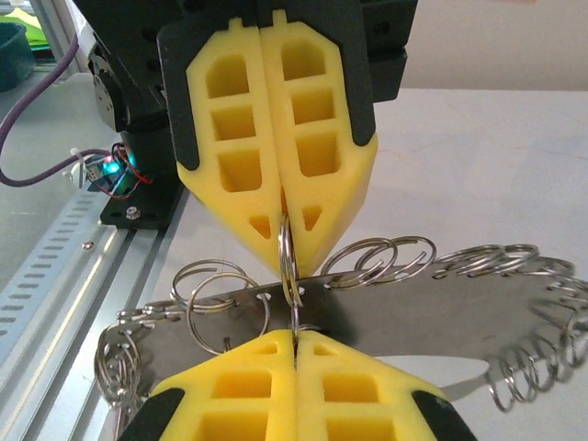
Input: How much distance separates the camera from the point at [296, 277] (mm)?
Output: Its depth is about 91 mm.
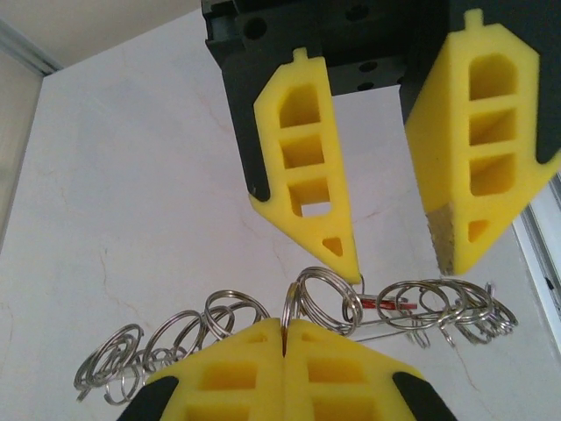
Input: How much distance separates the camera from the point at [191, 54] (mm)?
Output: Its depth is about 548 mm.
